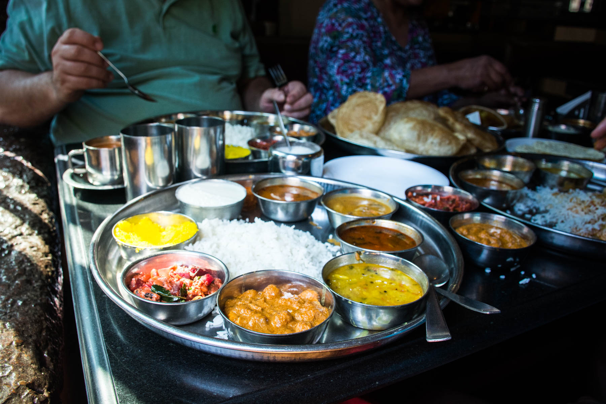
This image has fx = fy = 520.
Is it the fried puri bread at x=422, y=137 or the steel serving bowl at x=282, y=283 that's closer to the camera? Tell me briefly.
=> The steel serving bowl, it seems.
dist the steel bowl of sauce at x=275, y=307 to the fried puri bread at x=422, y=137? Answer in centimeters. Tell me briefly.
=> About 45.4 cm, straight-line.
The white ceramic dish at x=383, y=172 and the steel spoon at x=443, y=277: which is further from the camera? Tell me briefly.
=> That's the white ceramic dish.
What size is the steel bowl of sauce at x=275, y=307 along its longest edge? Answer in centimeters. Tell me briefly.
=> Somewhere around 8.6 cm.
